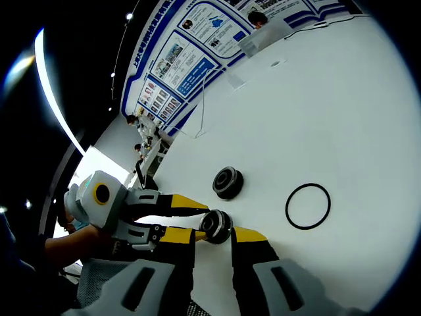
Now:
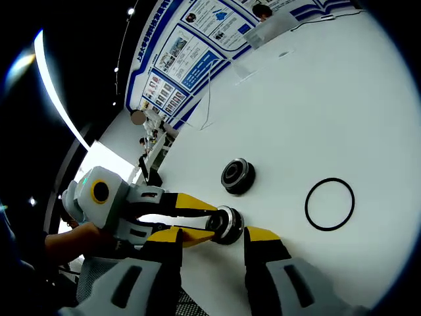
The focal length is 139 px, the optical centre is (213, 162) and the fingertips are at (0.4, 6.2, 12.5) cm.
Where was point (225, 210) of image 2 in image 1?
[216, 213]
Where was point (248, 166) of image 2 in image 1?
[236, 173]
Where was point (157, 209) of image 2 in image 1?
[154, 210]
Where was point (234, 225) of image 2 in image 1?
[224, 226]
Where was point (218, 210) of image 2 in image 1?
[209, 210]
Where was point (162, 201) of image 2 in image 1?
[158, 203]
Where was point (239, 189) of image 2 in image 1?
[229, 194]
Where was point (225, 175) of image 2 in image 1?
[216, 182]
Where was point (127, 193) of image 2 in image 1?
[125, 196]
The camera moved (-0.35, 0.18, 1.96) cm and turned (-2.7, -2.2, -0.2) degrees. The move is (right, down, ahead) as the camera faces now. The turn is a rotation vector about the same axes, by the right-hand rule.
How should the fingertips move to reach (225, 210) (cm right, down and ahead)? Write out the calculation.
Match in image 1: (216, 213)
Lens distortion: small
With the camera's turn undone = (216, 213) rotated by (2.7, 2.2, 0.2) degrees = (221, 206)
Disparity in x = 221 - 225 = -4 px, too small to triangulate
Depth by eye: about 13.7 cm
Right of the camera: about 1.3 cm
Down from the camera: about 4.9 cm
Offset = (right, down, depth) - fingertips = (1.3, 4.9, 13.7) - (0.4, 6.2, 12.5) = (0.9, -1.3, 1.2) cm
Between the fingers? maybe
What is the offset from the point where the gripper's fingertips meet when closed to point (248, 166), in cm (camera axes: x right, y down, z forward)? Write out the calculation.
Match in image 1: (236, 173)
Lens distortion: small
With the camera's turn undone = (236, 173) rotated by (2.7, 2.2, 0.2) degrees = (241, 167)
Disparity in x = 241 - 248 = -7 px, too small to triangulate
Depth by eye: about 15.5 cm
Right of the camera = (x - centre x) * depth / focal length = (248 - 213) * 15.5 / 139 = 3.9 cm
Down from the camera = (y - centre y) * depth / focal length = (166 - 162) * 15.5 / 139 = 0.4 cm
Offset = (right, down, depth) - fingertips = (3.9, 0.4, 15.5) - (0.4, 6.2, 12.5) = (3.5, -5.8, 3.0) cm
Between the fingers? no
